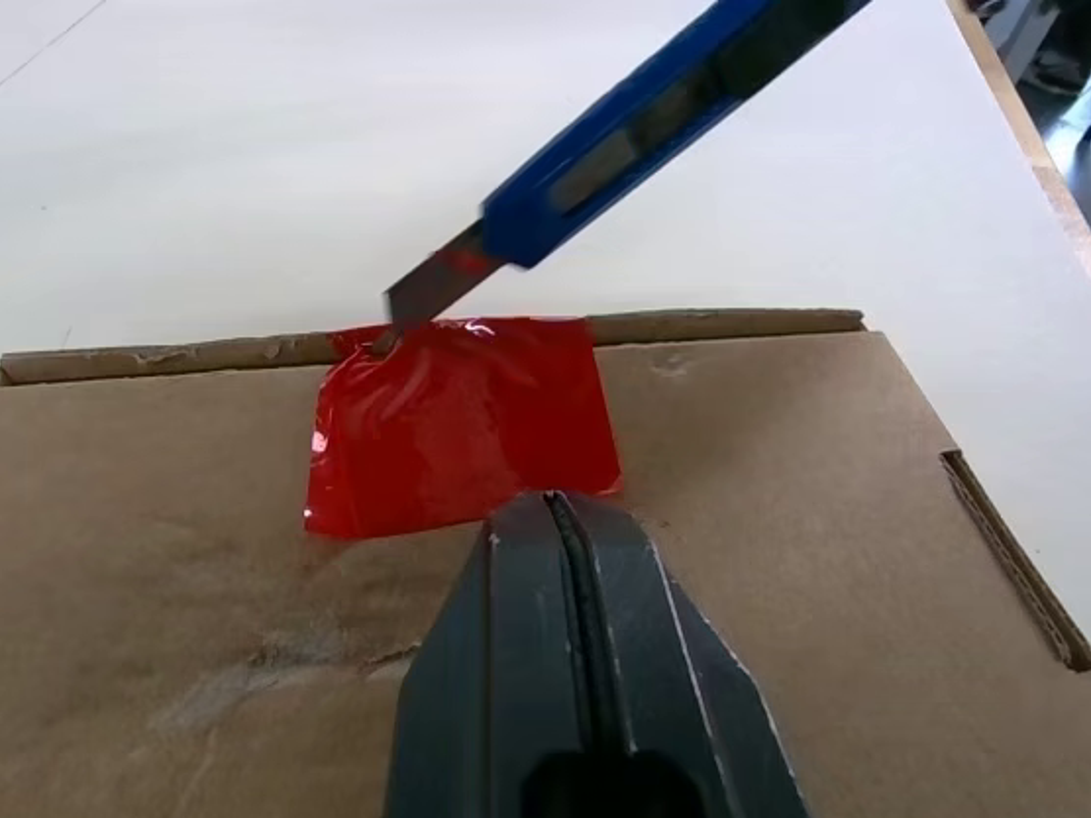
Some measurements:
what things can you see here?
box cutter, red tape, cardboard box, gripper, white table
What distance separates the red tape at (462, 420) from the camera? Answer in a sentence.
From the viewpoint of this photo, the red tape at (462, 420) is 11.5 centimeters away.
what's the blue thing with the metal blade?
a utility knife
Set the gripper width for the red tape at (462, 420): how wide is it? Answer in a sentence.
For the red tape at (462, 420), the width is 4.3 centimeters.
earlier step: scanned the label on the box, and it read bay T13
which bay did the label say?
bay T13
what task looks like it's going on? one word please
cutting
